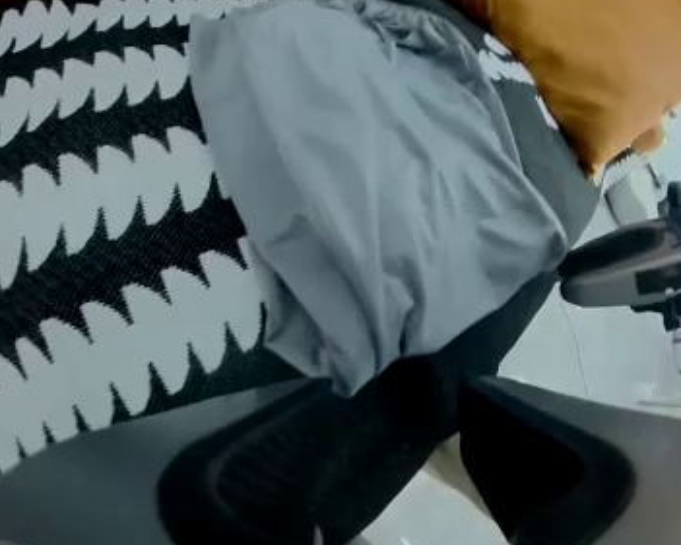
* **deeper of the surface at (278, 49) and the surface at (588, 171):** surface at (588, 171)
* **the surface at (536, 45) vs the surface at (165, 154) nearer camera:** surface at (165, 154)
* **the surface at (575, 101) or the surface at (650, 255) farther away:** surface at (575, 101)
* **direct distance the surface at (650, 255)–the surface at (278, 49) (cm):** 28.0
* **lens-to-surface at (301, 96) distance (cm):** 12.8
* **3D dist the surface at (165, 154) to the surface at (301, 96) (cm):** 7.1
